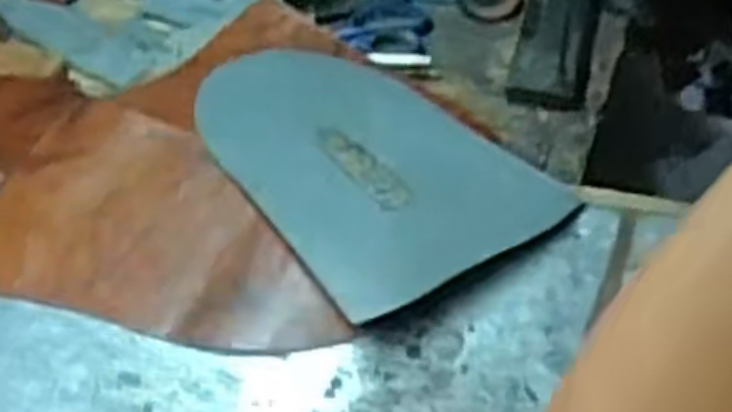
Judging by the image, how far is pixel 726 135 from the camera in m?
1.057

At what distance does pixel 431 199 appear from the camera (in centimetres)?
68.5

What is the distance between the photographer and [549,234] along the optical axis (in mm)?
658

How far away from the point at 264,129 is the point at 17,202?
177 millimetres

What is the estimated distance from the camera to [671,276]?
20.3 cm

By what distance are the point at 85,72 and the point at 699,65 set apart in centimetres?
68.5

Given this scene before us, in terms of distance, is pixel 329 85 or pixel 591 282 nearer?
pixel 591 282

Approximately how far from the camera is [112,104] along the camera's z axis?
0.792 metres

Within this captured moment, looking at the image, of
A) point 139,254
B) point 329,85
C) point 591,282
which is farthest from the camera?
point 329,85

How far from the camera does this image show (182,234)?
0.701 meters

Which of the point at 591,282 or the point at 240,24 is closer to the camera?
the point at 591,282

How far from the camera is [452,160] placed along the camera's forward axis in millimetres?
712

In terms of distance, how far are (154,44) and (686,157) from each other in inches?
23.96

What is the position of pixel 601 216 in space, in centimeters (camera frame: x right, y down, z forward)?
(14.6, 0.6, 66.1)

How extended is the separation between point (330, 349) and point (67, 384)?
159 mm

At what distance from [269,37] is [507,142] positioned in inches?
8.59

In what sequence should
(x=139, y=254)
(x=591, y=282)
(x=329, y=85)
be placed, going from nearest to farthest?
(x=591, y=282) < (x=139, y=254) < (x=329, y=85)

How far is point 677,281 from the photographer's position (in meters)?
0.201

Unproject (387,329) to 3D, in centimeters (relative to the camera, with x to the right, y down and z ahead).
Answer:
(1.3, 7.2, 63.0)

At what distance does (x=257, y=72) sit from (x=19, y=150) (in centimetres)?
18.2

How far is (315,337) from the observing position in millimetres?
636

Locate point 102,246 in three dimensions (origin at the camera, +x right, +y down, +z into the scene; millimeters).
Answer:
(-173, 26, 704)
